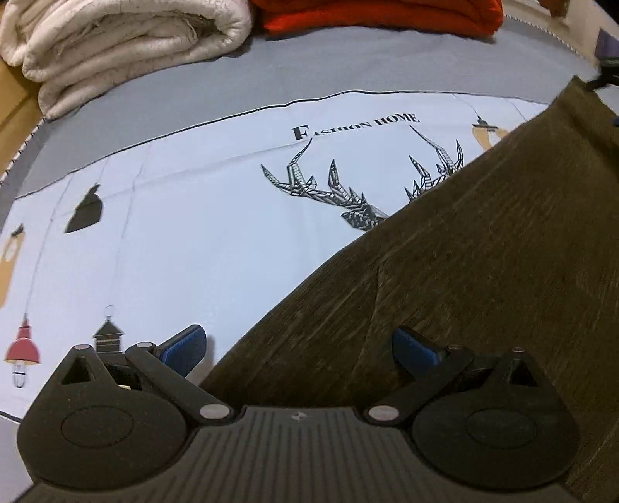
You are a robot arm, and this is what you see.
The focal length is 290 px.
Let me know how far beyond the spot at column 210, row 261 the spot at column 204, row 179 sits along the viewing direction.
0.045 m.

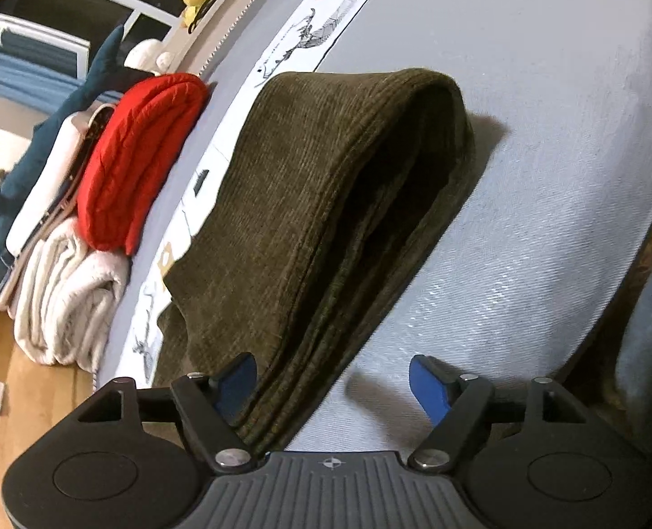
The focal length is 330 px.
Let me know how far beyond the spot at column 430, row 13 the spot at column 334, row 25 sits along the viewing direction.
0.137 m.

